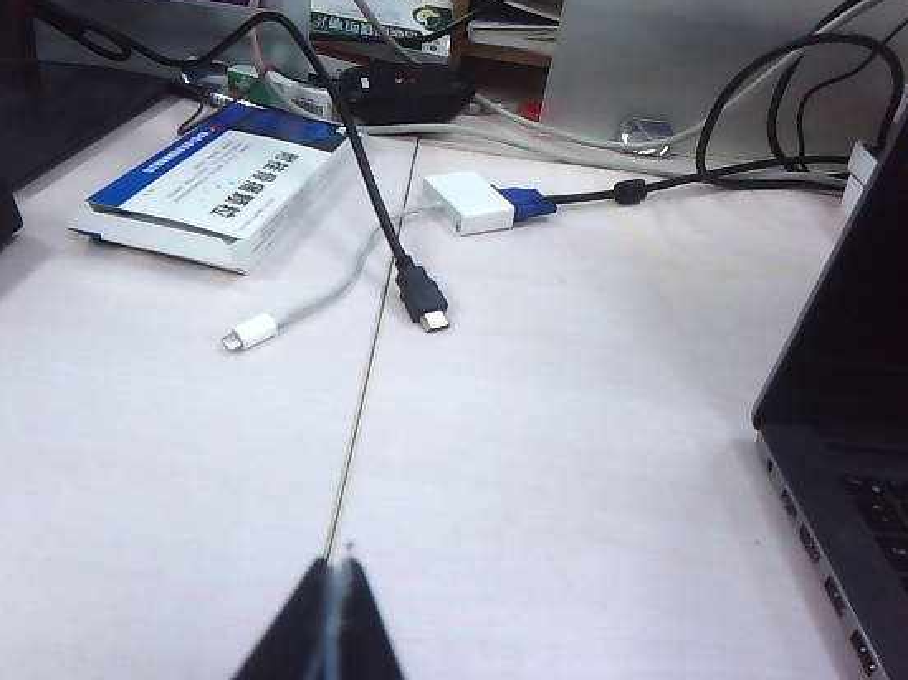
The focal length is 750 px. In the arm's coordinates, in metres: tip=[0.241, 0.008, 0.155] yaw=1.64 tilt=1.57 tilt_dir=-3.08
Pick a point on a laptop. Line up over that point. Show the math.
Laptop: at (837, 416)
Where the gripper would land: below the picture
Offset right in the picture ≈ 0.202 m
Offset up in the picture ≈ 0.192 m
Picture right, in the arm's axes = (cos(yaw), sin(yaw)) = (cos(1.64), sin(1.64)) = (-0.069, 0.998)
Picture up, in the arm's axes = (-sin(yaw), cos(yaw)) = (-0.998, -0.069)
Move = offset right × picture right + offset up × picture up = 0.202 × (-0.069, 0.998) + 0.192 × (-0.998, -0.069) = (-0.206, 0.188) m
Goal = tip + move = (0.241, 0.008) + (-0.206, 0.188) = (0.035, 0.196) m
Length of the move = √((-0.206)² + 0.188²) = 0.279 m
Already lined up (within 0.02 m)? 0.279 ≥ 0.02, so no
